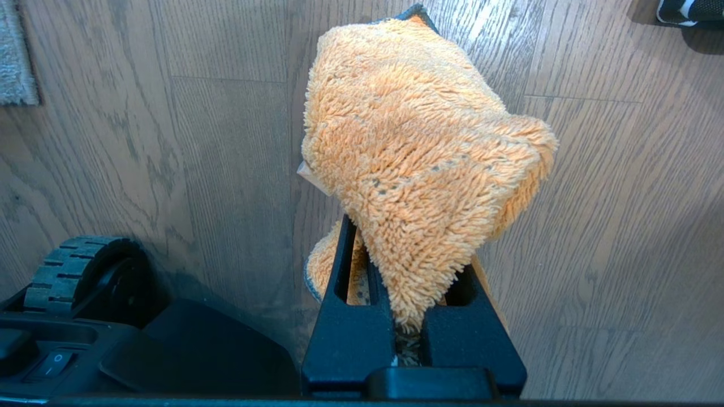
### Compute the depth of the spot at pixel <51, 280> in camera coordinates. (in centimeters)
Estimated at 38.3 cm.

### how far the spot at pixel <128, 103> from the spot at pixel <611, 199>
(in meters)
Estimated: 0.557 m.

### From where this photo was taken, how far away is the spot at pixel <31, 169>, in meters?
0.442 m.

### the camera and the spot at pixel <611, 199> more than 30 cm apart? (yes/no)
yes

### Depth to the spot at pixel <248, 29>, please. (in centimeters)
Its depth is about 36.8 cm.

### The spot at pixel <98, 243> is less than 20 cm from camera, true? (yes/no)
no

